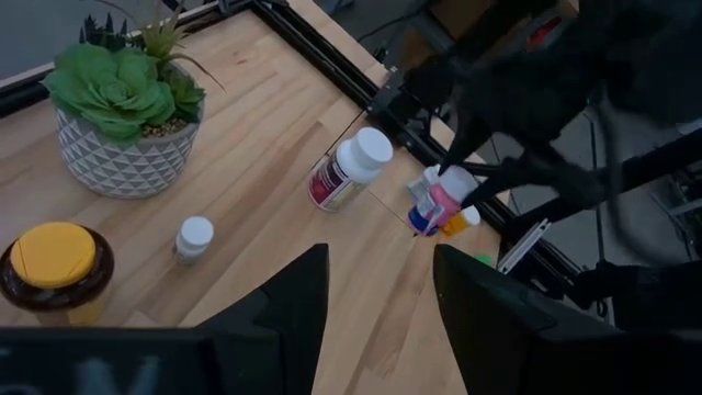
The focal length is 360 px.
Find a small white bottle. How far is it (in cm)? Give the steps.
Pixel: (195, 234)
Edges: (179, 234), (206, 247)
Apparent size = √((206 − 179)² + (247 − 234)²) = 30 px
Real size ≈ 3.1 cm
Distance = focal length × real size / apparent size = 360 × 3.1 / 30 = 37.2 cm
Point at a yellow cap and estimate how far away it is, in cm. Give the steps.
Pixel: (52, 254)
Edges: (53, 223), (53, 288)
Apparent size = 288 − 223 = 65 px
Real size ≈ 4.7 cm
Distance = focal length × real size / apparent size = 360 × 4.7 / 65 = 26.0 cm
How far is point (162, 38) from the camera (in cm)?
35.1
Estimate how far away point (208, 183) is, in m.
0.491
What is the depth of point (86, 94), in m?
0.307
